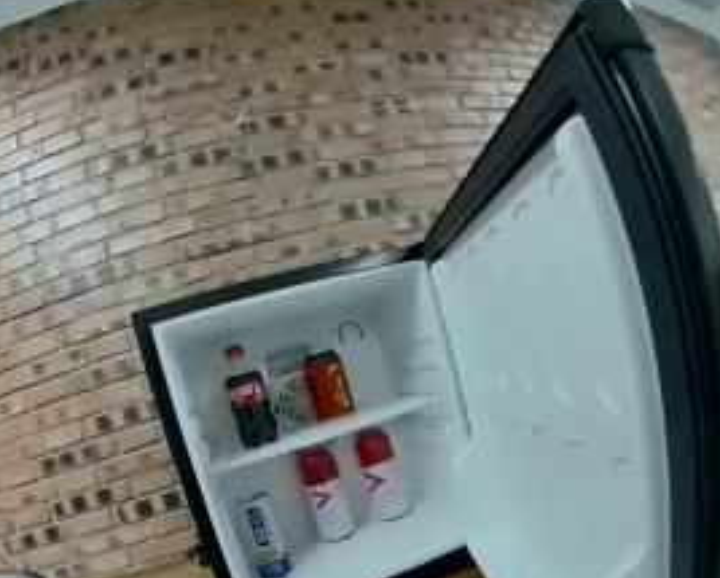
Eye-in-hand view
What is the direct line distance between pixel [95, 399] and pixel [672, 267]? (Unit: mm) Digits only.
1113
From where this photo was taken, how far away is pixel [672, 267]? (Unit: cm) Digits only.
16.4
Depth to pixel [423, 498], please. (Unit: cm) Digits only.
67.3
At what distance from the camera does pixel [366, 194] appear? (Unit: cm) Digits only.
119.6
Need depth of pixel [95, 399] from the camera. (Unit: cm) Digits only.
88.2
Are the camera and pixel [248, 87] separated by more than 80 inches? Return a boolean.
false
